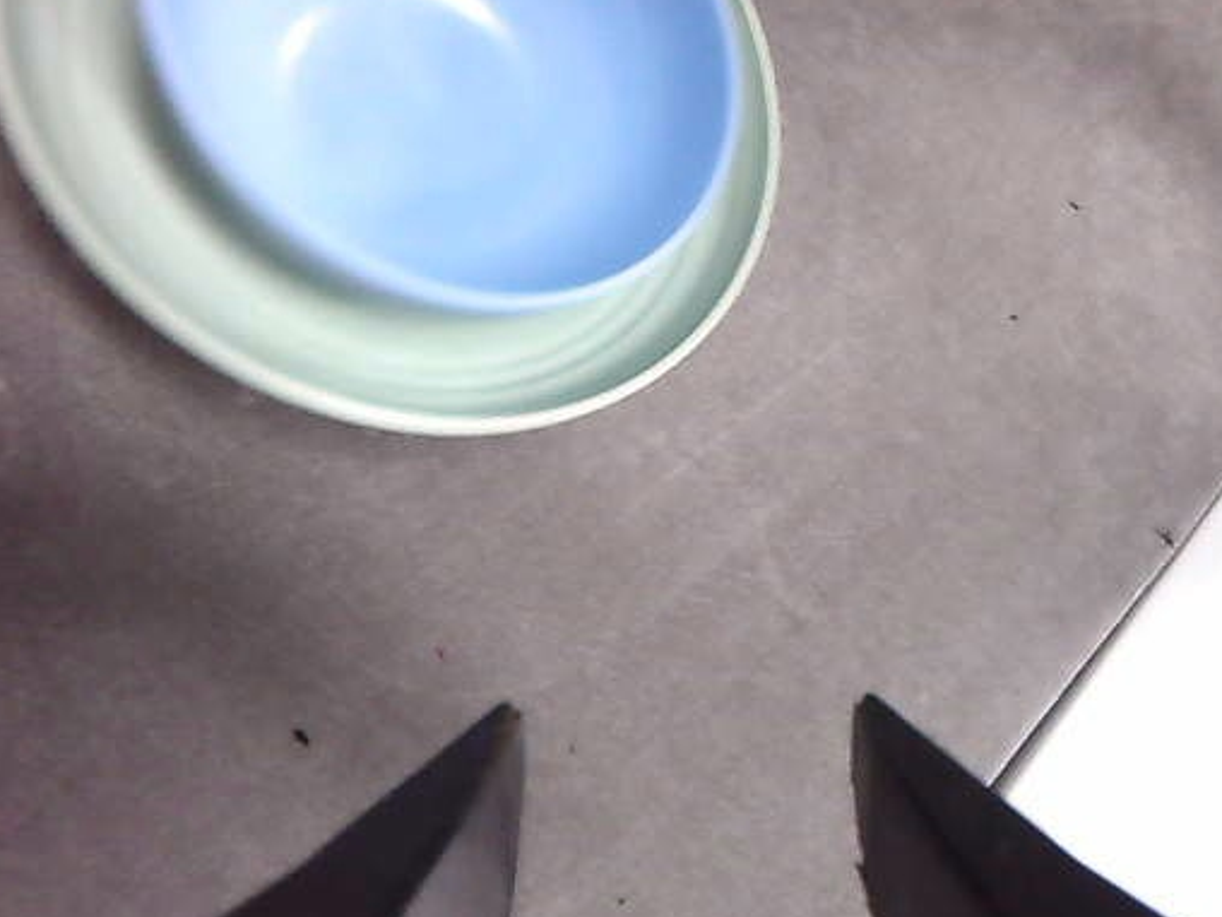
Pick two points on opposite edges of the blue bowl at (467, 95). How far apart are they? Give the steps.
Actual span: about 16.4 cm
Edge pixels: (171, 102), (737, 102)
Apparent span = 737 - 171 = 566 px
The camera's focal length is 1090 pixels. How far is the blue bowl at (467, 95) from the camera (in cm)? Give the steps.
Depth = focal length * actual span / apparent span = 1090 * 16.4 / 566 = 31.6 cm
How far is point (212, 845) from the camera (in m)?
0.280
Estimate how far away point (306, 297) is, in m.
0.312
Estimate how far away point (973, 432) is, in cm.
41.9
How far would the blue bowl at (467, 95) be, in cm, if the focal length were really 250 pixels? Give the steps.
Depth = focal length * actual span / apparent span = 250 * 16.4 / 566 = 7.2 cm
